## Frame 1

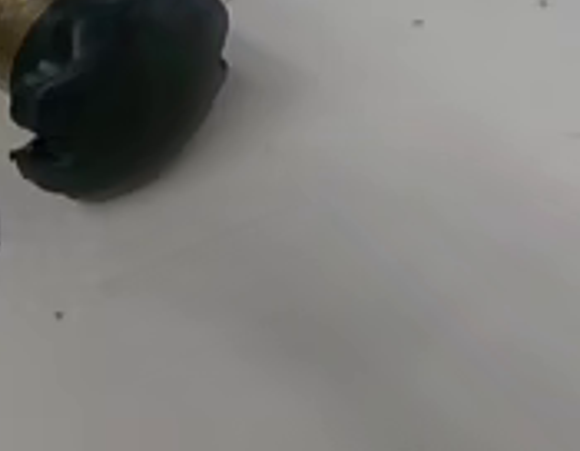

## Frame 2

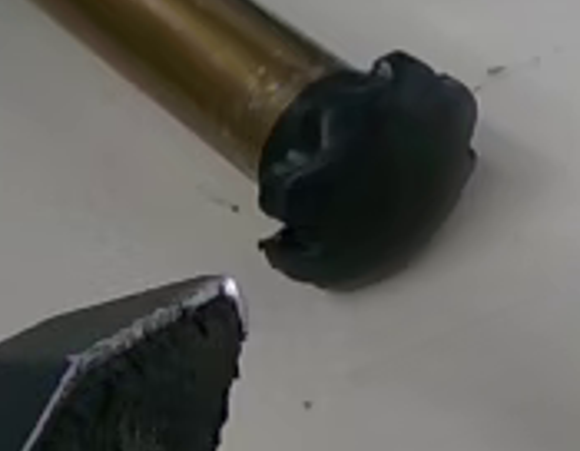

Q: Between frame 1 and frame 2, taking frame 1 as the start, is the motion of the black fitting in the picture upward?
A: no
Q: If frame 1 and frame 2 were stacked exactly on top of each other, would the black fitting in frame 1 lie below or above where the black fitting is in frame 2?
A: above
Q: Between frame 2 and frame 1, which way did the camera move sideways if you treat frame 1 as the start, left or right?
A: left
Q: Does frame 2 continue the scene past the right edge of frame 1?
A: no
